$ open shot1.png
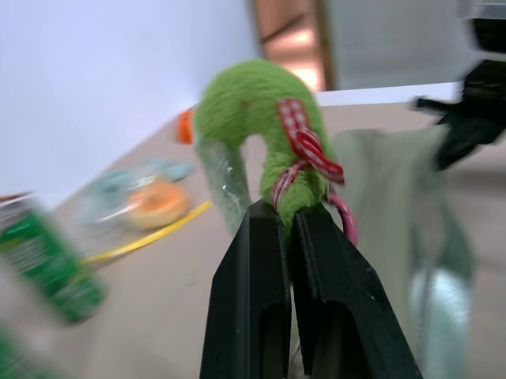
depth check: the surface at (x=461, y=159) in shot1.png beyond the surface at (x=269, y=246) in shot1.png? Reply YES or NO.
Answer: YES
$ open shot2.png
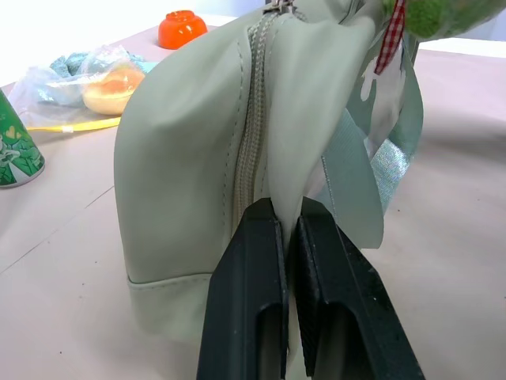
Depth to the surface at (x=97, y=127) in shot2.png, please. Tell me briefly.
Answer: I'd estimate 37.9 cm.
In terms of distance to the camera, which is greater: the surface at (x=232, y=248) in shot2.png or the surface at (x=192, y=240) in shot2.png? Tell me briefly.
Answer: The surface at (x=192, y=240) in shot2.png is the more distant one.
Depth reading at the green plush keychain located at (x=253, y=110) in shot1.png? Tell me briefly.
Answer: It's about 9.0 cm away.
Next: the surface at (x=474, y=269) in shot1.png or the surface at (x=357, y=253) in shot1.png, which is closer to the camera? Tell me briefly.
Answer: Pretty sure it's the surface at (x=357, y=253) in shot1.png.
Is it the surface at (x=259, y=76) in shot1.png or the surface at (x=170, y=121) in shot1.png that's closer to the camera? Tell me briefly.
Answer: The surface at (x=259, y=76) in shot1.png, by the look of it.
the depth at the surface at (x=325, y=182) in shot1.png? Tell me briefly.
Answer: Maybe 8.6 cm.
